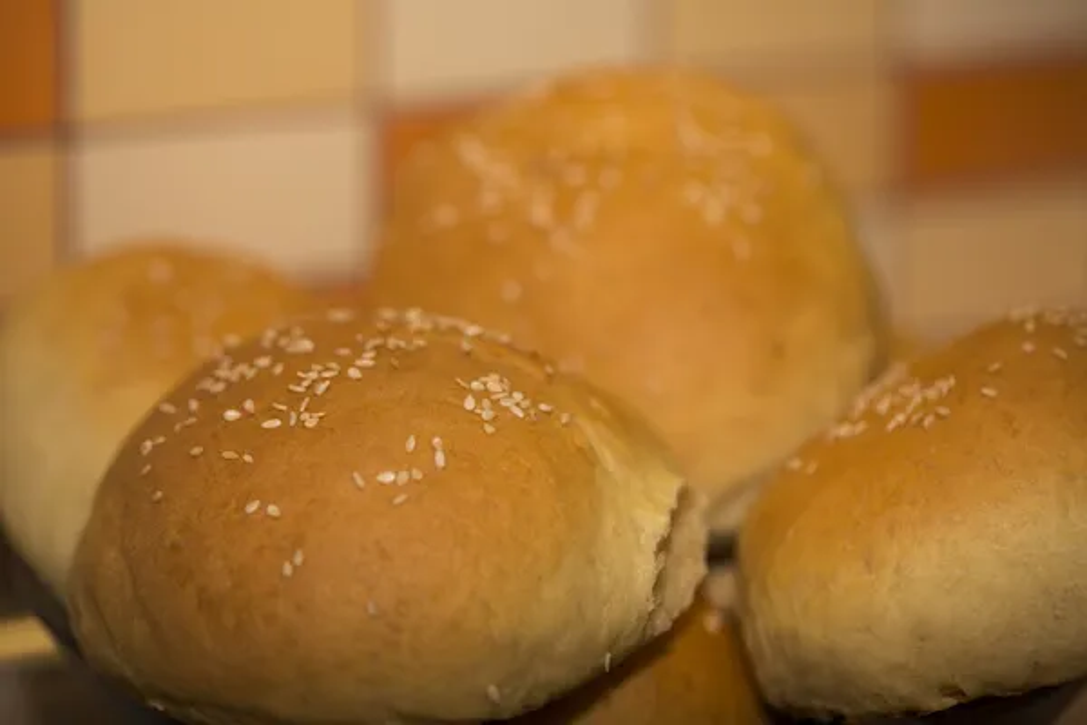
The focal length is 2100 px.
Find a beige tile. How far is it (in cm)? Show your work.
Position in the image: (238, 191)
Endpoints: (78, 187), (372, 194)
Span in pixels = sqrt((372 - 78)**2 + (194 - 187)**2) = 294 px
Physical span ~ 8.3 cm
Depth = focal length * physical span / span in pixels = 2100 * 8.3 / 294 = 59.3 cm
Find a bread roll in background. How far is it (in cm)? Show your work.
Position in the image: (651, 258)
Endpoints: (419, 149), (879, 367)
Span in pixels = sqrt((879 - 419)**2 + (367 - 149)**2) = 509 px
Physical span ~ 11.9 cm
Depth = focal length * physical span / span in pixels = 2100 * 11.9 / 509 = 49.1 cm
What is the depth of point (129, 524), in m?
0.421
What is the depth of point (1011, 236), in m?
0.592
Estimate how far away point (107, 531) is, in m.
0.426
